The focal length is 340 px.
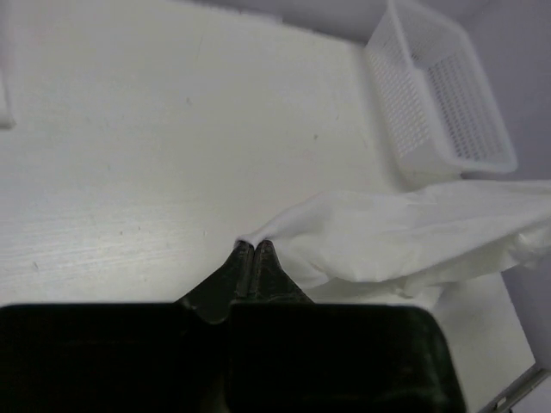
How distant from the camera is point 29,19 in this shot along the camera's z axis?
14.59 inches

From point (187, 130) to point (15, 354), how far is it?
1.373 ft

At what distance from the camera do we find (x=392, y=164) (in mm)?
617

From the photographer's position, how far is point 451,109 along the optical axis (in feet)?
2.408

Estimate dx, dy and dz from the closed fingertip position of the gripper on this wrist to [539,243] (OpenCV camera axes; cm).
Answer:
(21.7, 0.9, 11.2)

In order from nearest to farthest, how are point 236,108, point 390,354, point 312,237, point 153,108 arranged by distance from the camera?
point 390,354 < point 312,237 < point 153,108 < point 236,108

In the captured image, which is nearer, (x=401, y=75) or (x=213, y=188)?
(x=213, y=188)

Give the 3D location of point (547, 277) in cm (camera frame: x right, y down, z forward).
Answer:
(54.3, 13.2, 65.0)

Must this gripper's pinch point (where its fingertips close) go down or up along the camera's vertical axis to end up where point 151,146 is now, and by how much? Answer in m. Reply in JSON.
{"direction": "up", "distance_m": 0.091}

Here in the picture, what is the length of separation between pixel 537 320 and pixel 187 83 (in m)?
0.785

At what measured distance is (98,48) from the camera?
0.401 m

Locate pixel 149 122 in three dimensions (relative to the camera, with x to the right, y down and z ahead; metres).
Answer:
(-0.143, -0.105, 0.404)

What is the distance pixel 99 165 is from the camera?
0.360 metres

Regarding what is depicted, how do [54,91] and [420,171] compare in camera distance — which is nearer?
[54,91]

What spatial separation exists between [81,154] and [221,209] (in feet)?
0.537

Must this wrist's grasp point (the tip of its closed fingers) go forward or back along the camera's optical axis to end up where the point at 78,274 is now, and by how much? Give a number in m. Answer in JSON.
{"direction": "forward", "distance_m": 0.170}

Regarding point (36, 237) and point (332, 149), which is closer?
point (36, 237)

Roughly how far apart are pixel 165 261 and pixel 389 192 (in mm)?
401

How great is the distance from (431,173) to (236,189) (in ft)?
1.254

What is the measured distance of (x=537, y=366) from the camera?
0.655 metres

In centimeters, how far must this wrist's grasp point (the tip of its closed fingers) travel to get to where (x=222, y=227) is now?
26.4

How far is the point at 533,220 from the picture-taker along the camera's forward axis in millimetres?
255

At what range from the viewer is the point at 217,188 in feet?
1.382

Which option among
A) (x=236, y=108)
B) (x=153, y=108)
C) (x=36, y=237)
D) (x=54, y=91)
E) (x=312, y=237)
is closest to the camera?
(x=312, y=237)

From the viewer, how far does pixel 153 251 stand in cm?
36.0

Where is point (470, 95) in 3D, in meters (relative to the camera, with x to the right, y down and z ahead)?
(0.426, -0.241, 0.707)

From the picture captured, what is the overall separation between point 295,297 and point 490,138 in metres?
0.756
